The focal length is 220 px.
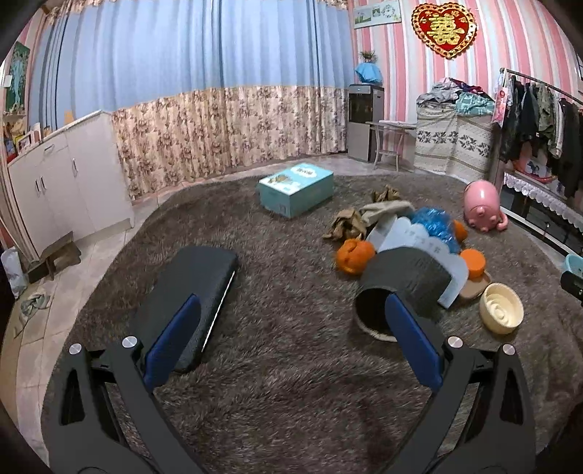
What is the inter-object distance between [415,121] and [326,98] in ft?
3.754

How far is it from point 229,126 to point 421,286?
2382mm

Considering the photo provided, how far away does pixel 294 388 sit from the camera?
13.0 centimetres

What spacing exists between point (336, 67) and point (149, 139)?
93.60 inches

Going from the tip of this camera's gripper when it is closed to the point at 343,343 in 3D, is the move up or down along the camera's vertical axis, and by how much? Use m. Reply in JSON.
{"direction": "down", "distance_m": 0.054}

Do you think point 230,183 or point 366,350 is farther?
point 230,183

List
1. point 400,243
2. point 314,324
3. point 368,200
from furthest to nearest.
point 368,200 → point 400,243 → point 314,324

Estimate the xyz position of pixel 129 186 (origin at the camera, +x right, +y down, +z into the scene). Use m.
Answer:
(-1.540, -0.436, 1.700)

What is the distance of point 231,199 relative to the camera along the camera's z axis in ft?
1.290

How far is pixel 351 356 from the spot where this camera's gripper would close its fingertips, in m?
0.079

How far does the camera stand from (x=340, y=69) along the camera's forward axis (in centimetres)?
233.4

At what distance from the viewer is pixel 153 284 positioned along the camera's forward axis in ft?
0.703

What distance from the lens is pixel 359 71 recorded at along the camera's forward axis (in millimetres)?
2198

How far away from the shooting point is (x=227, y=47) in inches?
64.36

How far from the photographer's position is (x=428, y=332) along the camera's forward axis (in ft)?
0.237

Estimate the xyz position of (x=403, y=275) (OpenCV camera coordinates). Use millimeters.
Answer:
(84, 32, 153)

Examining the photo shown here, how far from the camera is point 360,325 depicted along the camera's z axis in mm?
172

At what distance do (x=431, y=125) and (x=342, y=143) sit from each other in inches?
55.92

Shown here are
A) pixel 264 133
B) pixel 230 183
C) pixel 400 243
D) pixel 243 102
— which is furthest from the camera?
pixel 264 133

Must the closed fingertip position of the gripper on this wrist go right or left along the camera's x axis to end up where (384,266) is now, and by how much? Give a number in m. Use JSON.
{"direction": "right", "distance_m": 0.075}

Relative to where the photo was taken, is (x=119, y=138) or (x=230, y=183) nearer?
(x=230, y=183)

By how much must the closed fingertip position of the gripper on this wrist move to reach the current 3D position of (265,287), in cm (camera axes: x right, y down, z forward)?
(-2.6, 2.1, 9.2)

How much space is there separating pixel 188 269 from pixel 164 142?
2100mm

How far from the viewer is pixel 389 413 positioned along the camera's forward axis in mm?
105

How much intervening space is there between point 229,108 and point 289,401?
2.417m

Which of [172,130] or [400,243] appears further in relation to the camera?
[172,130]

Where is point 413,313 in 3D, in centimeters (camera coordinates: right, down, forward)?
(5.5, 3.6, 8.6)
